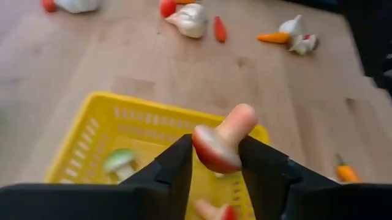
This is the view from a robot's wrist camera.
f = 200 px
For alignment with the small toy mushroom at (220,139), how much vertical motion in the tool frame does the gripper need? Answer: Up 0.4 inches
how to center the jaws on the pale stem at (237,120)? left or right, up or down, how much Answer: Right 0.4 inches, up 0.7 inches
